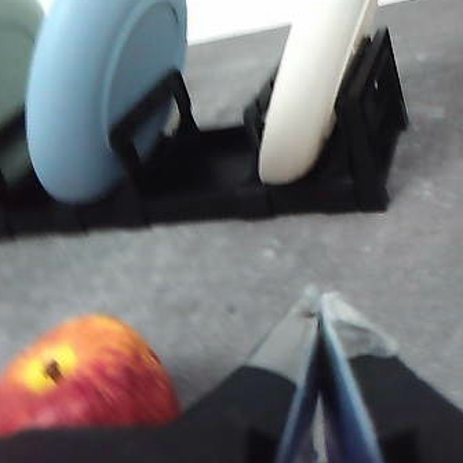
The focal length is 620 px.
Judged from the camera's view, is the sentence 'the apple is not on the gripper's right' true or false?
True
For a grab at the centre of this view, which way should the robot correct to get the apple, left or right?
Left
